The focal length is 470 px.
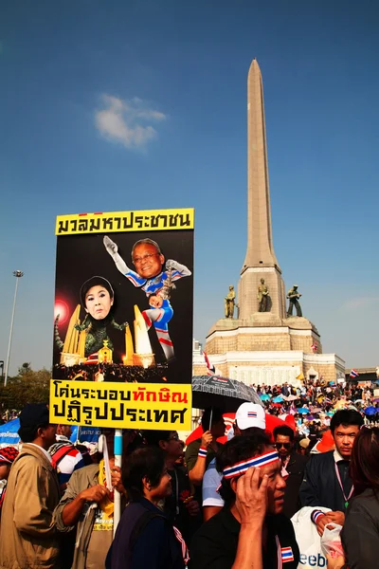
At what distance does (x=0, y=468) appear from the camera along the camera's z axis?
161 inches

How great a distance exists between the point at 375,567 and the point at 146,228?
7.32ft

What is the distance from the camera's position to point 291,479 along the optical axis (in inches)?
153

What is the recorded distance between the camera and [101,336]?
10.2 ft

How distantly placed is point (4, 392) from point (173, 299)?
31636 millimetres

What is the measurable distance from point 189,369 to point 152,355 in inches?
10.6

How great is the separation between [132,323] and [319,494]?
1803 mm

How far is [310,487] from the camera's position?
3.37m

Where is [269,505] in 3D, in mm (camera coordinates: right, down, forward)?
(303, 837, 1783)

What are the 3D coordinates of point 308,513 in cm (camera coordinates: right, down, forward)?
(69, 133, 274)

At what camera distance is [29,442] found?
3125mm

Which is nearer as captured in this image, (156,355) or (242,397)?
(156,355)

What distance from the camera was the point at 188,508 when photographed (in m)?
3.34

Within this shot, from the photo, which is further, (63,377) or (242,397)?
(242,397)

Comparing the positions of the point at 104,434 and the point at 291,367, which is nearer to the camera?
the point at 104,434

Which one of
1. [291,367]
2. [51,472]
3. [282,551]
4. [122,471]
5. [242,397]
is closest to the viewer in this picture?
[282,551]

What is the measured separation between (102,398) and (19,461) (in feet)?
2.03

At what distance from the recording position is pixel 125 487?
2268 millimetres

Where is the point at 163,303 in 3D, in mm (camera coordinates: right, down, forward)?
(-168, 125, 3045)

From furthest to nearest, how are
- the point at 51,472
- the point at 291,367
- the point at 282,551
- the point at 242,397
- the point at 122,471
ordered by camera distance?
1. the point at 291,367
2. the point at 242,397
3. the point at 51,472
4. the point at 122,471
5. the point at 282,551

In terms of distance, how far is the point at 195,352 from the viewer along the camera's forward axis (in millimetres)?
41312

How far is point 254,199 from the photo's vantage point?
38531 mm

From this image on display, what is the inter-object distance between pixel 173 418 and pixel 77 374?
0.71 metres
